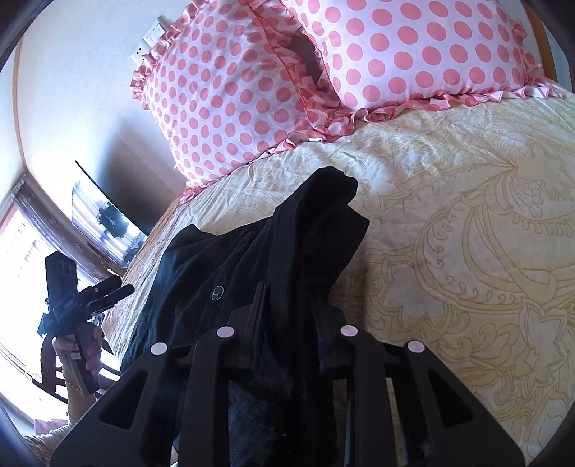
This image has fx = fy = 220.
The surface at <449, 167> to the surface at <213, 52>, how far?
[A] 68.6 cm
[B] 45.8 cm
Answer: B
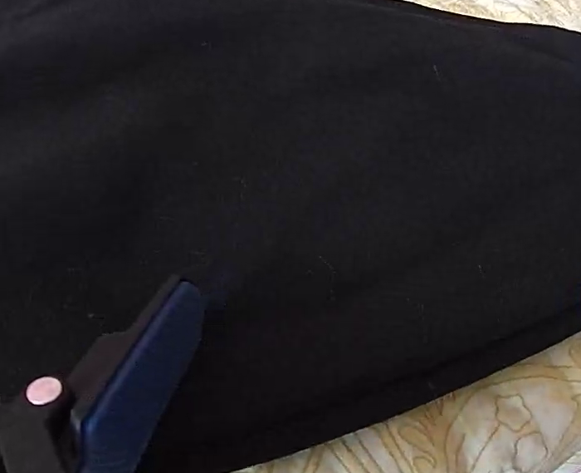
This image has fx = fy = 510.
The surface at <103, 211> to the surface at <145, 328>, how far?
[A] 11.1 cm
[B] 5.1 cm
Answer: B
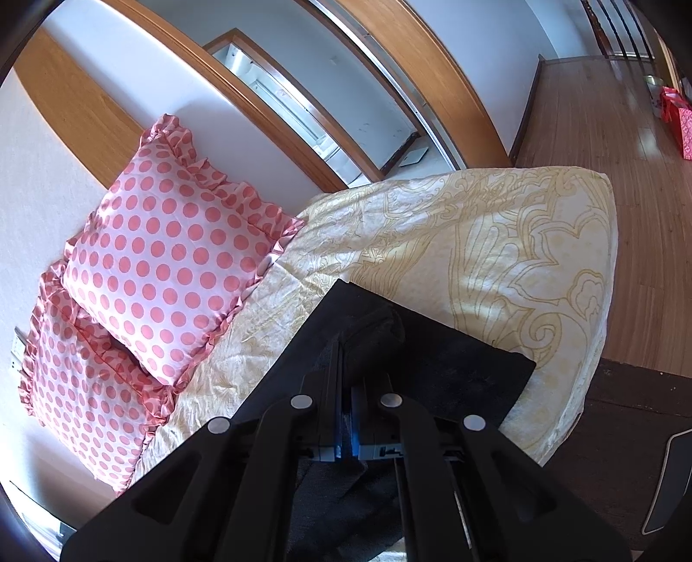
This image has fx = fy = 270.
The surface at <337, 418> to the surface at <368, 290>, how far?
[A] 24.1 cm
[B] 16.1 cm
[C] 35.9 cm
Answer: B
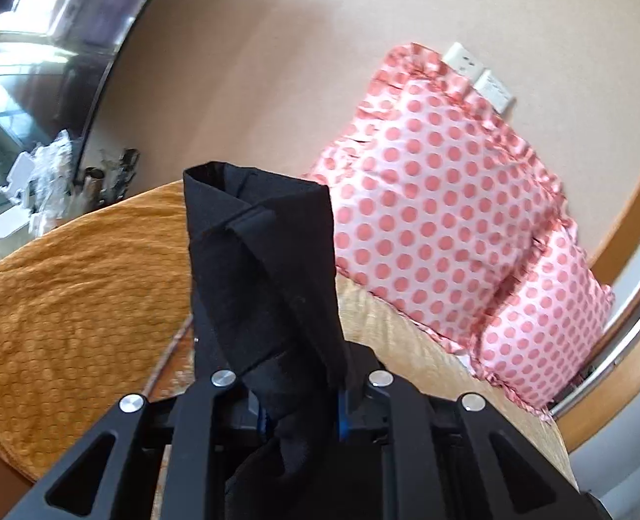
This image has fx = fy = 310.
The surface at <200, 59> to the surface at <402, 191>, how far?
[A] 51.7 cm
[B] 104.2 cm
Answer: A
